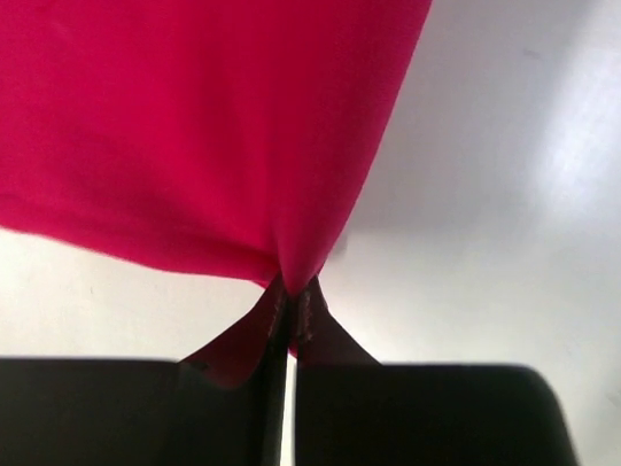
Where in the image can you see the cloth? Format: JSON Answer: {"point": [177, 99]}
